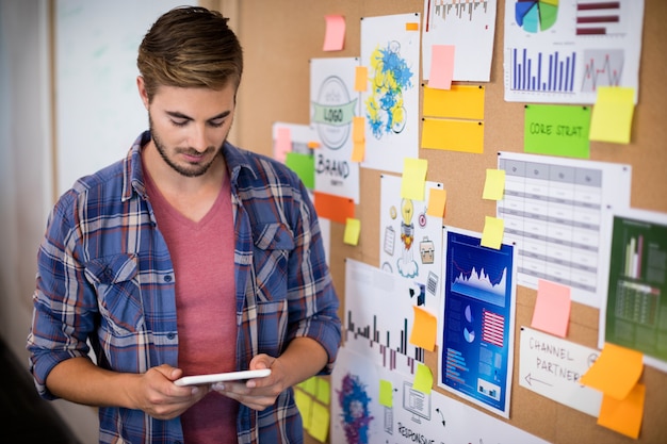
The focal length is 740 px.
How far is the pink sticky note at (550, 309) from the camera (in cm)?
145.9
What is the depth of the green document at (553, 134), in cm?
141.2
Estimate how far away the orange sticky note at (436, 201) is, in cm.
172.6
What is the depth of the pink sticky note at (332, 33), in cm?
205.1
